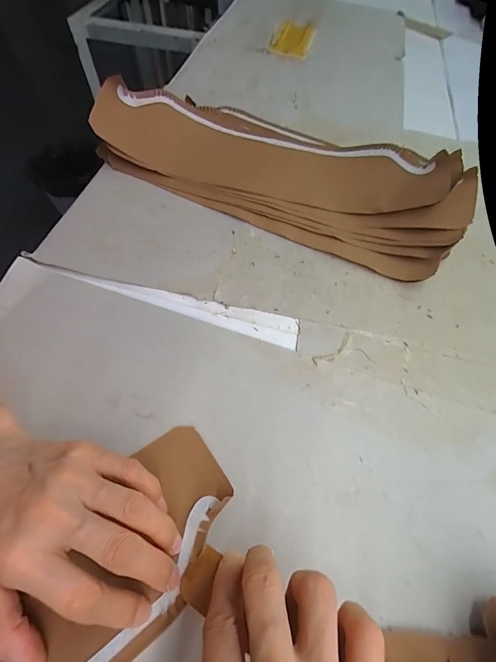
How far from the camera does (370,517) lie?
0.214 m

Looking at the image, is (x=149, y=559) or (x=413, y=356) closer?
(x=149, y=559)

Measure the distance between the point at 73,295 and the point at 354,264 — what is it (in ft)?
0.928

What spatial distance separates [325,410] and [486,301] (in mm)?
219

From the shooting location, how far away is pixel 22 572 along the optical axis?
0.485 ft

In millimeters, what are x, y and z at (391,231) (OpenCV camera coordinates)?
(158, -109, 335)

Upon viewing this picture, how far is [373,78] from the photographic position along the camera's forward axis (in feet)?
1.826

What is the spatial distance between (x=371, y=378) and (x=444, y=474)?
0.085m

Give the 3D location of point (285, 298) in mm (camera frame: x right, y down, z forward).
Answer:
(37, -32, 299)

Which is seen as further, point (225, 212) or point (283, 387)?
point (225, 212)

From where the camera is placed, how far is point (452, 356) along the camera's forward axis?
0.280 m

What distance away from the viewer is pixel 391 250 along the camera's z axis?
329mm

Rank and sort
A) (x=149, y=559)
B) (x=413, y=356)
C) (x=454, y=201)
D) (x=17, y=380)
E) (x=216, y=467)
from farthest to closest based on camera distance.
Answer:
(x=454, y=201) → (x=413, y=356) → (x=17, y=380) → (x=216, y=467) → (x=149, y=559)

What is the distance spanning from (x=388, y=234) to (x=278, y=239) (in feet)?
0.397

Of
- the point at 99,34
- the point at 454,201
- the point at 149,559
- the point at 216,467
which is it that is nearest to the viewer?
the point at 149,559

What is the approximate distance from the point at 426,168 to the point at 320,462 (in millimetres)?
342

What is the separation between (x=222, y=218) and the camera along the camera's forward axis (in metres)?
0.347

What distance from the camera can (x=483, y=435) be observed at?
0.244 meters

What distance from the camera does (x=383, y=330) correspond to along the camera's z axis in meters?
0.288

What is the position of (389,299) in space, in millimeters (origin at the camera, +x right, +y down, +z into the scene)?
(145, -32, 311)

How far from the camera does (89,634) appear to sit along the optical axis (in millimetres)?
175

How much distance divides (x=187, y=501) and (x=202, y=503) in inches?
0.43

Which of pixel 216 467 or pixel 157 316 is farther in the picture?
pixel 157 316
